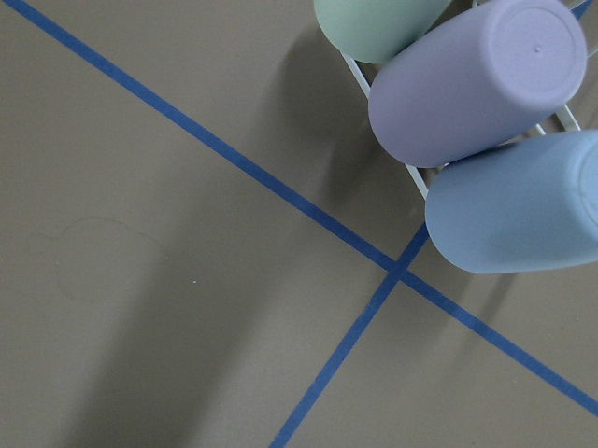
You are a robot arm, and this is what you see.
Input: Please tell me the depth of the spot at (136,129) as seen from the camera.
Output: 33.5 cm
Input: the camera and the spot at (37,71) less than 20 cm apart?
Output: No
Input: In this picture, how far from the camera is the spot at (385,162)?
Output: 33.9 cm
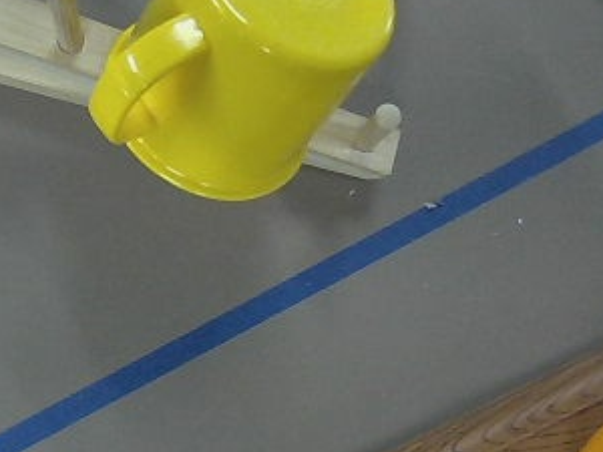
Input: Please tell me the depth of the spot at (29,238) as seen from the camera.
Output: 35.2 cm
Input: the camera and the spot at (599,69) less than 16 cm apart?
Output: No
Input: In this picture, how far from the camera is the spot at (392,179)?
Output: 37.9 cm
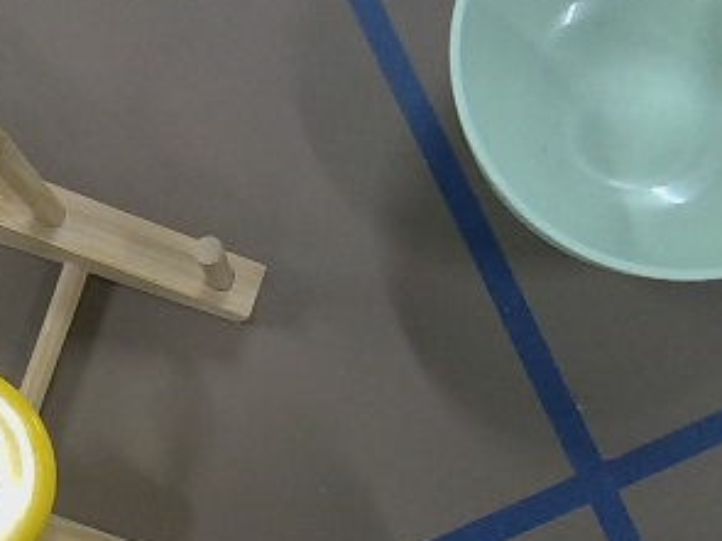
Input: Please tell me the depth of the spot at (152,282) as seen from the camera.
Output: 36.1 cm
Input: the camera and the spot at (3,40) less than 30 cm apart?
Output: No
Input: In this picture, how far from the camera is the spot at (571,50)?
Output: 39.1 cm
